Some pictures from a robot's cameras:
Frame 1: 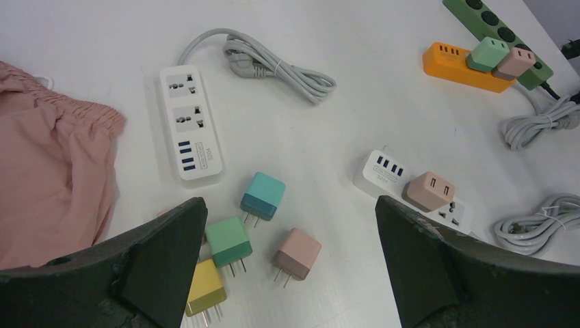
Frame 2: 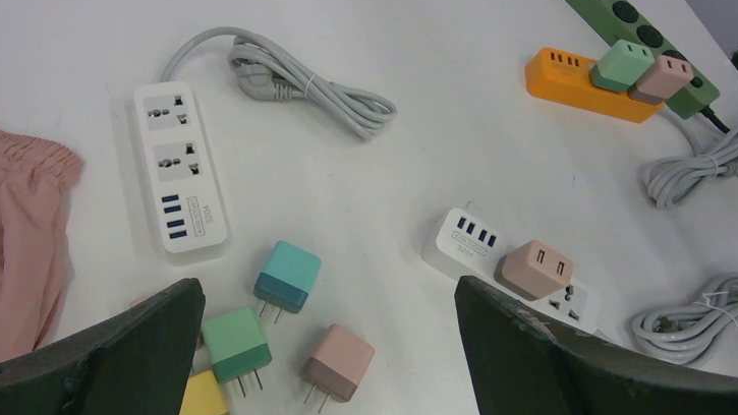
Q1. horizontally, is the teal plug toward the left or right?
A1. Right

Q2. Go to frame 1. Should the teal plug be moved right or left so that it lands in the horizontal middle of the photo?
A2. Left

